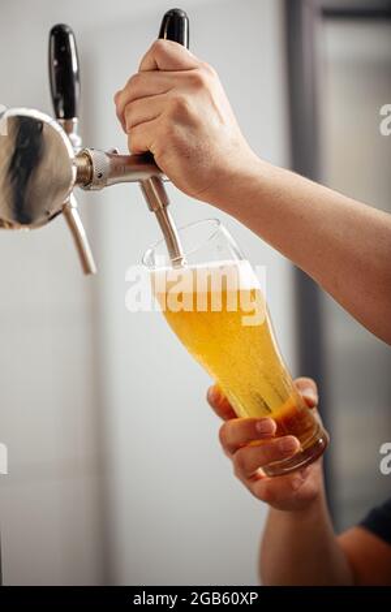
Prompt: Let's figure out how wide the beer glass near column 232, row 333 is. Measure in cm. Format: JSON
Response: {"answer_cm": 6.8}

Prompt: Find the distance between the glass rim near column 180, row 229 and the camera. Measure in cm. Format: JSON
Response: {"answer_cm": 90.9}

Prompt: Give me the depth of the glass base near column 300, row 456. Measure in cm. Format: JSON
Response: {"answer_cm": 94.3}

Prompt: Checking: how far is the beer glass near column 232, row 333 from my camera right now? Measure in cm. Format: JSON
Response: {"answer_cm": 87.4}

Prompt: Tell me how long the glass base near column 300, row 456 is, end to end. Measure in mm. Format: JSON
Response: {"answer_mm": 62}

